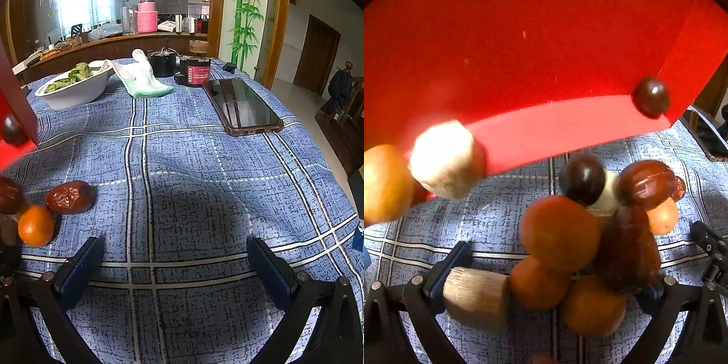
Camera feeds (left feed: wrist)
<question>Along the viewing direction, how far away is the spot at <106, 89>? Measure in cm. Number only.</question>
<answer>26.5</answer>
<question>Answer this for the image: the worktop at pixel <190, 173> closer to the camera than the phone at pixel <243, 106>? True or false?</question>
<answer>True.</answer>
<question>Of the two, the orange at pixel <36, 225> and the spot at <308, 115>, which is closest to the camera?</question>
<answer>orange at pixel <36, 225></answer>
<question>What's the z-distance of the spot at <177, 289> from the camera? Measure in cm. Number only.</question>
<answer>8.9</answer>
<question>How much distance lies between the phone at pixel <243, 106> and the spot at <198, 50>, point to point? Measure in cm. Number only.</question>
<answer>12.9</answer>
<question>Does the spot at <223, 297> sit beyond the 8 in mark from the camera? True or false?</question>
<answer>False.</answer>
